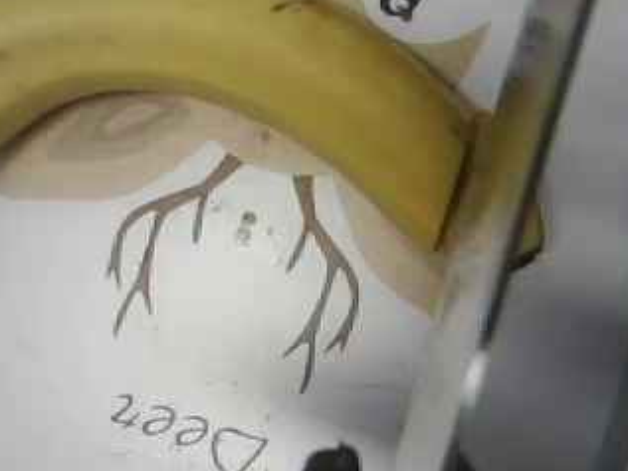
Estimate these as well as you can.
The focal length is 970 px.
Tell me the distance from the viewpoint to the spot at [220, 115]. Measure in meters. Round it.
Approximately 0.26 m.
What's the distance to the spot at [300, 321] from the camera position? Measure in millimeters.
Approximately 259 mm.
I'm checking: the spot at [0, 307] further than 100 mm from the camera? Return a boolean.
True
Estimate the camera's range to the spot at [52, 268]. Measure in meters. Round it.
Approximately 0.27 m.
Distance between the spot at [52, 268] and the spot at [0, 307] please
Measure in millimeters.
Approximately 18 mm.
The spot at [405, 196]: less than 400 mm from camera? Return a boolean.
True
